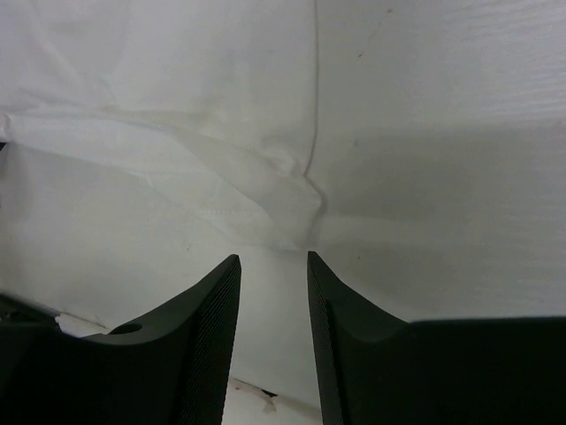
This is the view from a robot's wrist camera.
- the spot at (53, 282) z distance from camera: 35 cm
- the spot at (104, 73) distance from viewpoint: 21 cm
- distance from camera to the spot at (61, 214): 30 cm
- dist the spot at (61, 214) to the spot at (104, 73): 15 cm
